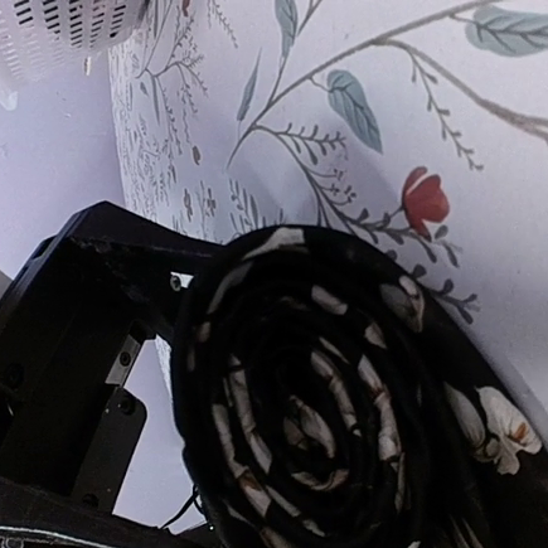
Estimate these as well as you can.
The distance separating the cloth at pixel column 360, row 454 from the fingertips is 2.8 cm.
